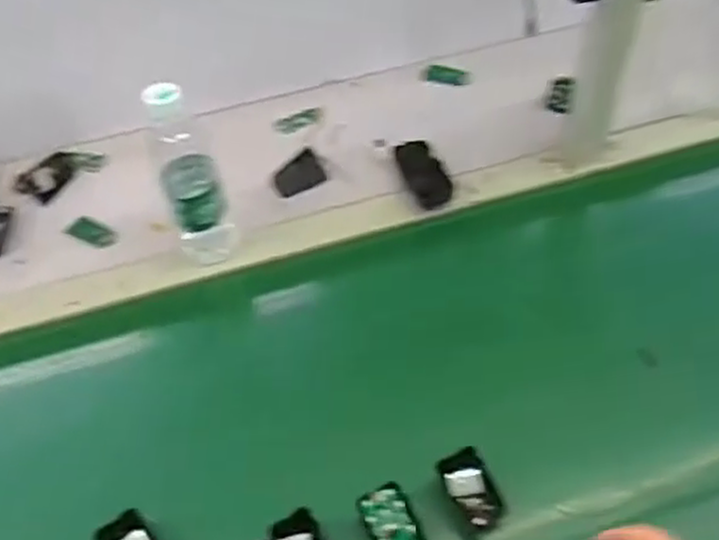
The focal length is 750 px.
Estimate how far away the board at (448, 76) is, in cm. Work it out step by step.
Endpoints: (422, 71), (470, 79)
Physical size ~ 6.8 cm
Size in pixels = sqrt((470 - 422)**2 + (79 - 71)**2) = 49 px
Distance = focal length * physical size / size in pixels = 750 * 6.8 / 49 = 104.1 cm
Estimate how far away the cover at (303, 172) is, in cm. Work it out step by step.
Endpoints: (274, 187), (320, 161)
Physical size ~ 6.6 cm
Size in pixels = sqrt((320 - 274)**2 + (187 - 161)**2) = 53 px
Distance = focal length * physical size / size in pixels = 750 * 6.6 / 53 = 93.4 cm
